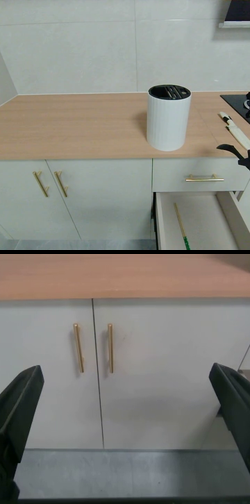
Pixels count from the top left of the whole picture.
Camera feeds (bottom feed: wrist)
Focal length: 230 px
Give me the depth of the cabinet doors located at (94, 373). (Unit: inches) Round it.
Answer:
26 inches
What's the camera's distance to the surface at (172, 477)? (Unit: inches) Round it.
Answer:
40 inches
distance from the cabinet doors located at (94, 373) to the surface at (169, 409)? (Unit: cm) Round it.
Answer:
31 centimetres
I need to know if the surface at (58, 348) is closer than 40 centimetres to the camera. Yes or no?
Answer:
No
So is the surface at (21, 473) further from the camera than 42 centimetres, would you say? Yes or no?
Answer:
Yes
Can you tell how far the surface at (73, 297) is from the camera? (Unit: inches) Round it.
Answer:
20 inches
